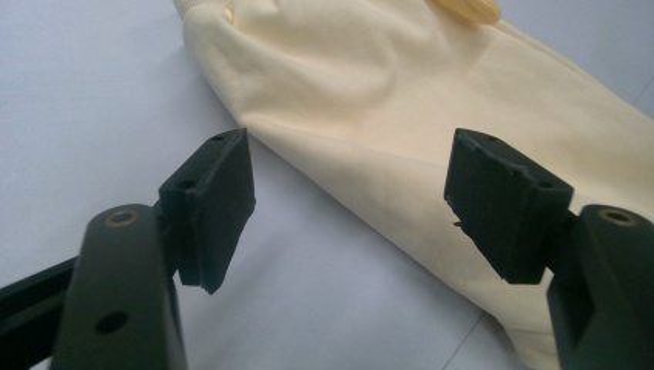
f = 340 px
1. Where along the depth axis is the point at (526, 14), counting from the camera? In cm, please.
26.8 centimeters
2. Tell me if the point at (59, 63) is beyond 10 centimeters from the camera. Yes or no?
Yes
3. Let me know the depth of the point at (503, 313). In cm, please.
14.1 centimeters
4. How far away from the viewer does the point at (161, 267) sit? In cm, please.
6.1 centimeters
5. In this picture, how far from the camera is the point at (34, 329)? In cm, please.
6.1 centimeters
6. What's the z-distance of the point at (33, 117) from the camera? In cm, please.
15.5 centimeters
7. distance from camera to the point at (491, 117)? In cm, please.
19.9 centimeters
